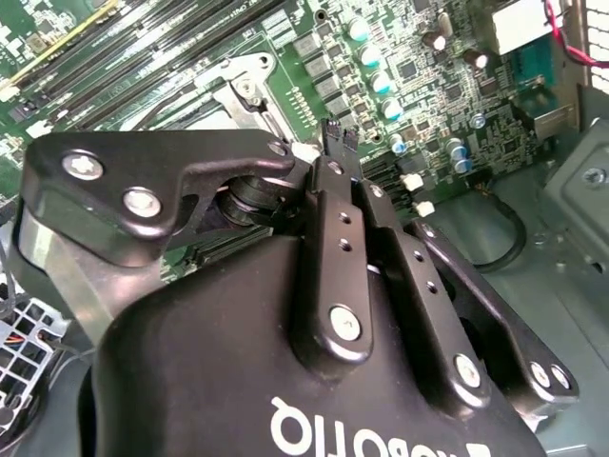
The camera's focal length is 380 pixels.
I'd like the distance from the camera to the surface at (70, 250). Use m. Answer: The estimated depth of the surface at (70, 250) from the camera is 0.072 meters.
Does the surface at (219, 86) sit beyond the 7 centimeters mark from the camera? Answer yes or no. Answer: yes
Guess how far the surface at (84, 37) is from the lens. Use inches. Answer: The range from the camera to the surface at (84, 37) is 6.5 inches.
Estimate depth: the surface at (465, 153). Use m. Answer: In this image, the depth of the surface at (465, 153) is roughly 0.206 meters.
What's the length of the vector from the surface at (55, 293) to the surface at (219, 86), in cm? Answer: The surface at (55, 293) and the surface at (219, 86) are 13.0 centimeters apart.
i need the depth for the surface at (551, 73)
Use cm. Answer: Measured from the camera, the surface at (551, 73) is 16.8 centimeters away.
